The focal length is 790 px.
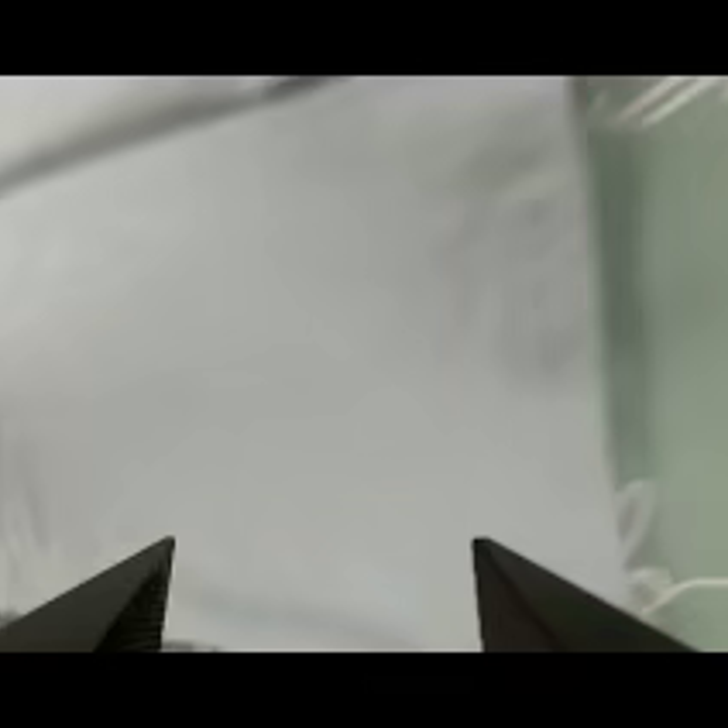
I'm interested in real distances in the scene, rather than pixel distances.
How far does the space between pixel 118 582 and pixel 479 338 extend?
13.1 cm

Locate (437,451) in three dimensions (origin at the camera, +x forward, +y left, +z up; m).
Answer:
(0.258, -0.024, -0.029)

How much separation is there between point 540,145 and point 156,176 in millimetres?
158

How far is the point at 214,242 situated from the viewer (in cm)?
30.0

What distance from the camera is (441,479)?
0.26 metres

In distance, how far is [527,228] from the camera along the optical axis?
0.740 ft

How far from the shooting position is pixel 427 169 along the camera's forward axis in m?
0.24

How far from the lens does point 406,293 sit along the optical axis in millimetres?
254

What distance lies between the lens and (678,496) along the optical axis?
216 mm

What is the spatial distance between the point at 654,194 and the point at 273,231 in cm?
13.1

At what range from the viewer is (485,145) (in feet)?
0.75

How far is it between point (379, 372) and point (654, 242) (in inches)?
3.84

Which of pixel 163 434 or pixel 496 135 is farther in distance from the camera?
pixel 163 434

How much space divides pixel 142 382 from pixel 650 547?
21.9cm

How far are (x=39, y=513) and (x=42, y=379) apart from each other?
0.281 feet

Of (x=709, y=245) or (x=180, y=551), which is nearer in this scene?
(x=709, y=245)

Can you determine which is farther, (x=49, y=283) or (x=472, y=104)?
(x=49, y=283)

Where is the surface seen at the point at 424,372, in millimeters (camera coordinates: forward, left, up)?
(256, -19, -3)

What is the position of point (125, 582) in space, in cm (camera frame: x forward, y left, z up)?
(15.8, 4.9, -4.5)

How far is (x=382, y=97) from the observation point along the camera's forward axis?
24.3 cm

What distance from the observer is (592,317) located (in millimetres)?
219
